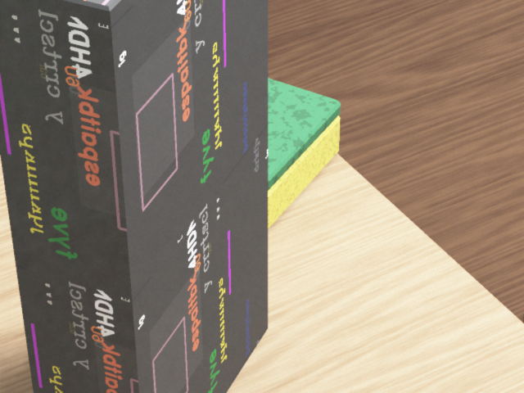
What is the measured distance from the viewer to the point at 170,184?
407mm

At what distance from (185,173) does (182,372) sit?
0.237 feet

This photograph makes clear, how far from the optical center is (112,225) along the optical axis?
15.30 inches

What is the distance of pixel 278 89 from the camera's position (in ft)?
1.960

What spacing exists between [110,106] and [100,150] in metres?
0.015

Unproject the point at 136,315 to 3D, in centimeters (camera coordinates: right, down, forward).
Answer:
(-3.5, 3.3, 40.8)

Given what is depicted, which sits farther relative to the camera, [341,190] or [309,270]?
[341,190]

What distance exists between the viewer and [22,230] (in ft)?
1.329

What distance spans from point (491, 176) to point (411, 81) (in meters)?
0.207

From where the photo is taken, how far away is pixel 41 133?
1.246ft

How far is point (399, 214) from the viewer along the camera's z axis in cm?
57.4

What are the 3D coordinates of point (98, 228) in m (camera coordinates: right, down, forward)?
(-0.043, 0.008, 0.392)

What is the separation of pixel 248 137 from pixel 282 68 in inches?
54.98

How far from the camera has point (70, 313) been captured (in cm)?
41.7

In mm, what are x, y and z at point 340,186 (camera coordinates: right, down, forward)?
(31, -4, 589)

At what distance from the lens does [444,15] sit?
1941 millimetres

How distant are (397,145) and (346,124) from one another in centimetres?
7.0

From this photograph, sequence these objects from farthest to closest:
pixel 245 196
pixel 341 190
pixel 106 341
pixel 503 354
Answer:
1. pixel 341 190
2. pixel 503 354
3. pixel 245 196
4. pixel 106 341

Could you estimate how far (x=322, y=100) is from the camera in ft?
1.941

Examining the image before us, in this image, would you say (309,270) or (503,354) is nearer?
(503,354)

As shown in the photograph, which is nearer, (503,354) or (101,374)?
(101,374)

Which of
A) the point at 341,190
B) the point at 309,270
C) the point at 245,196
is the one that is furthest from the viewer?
the point at 341,190

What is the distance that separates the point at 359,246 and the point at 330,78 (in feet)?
4.193
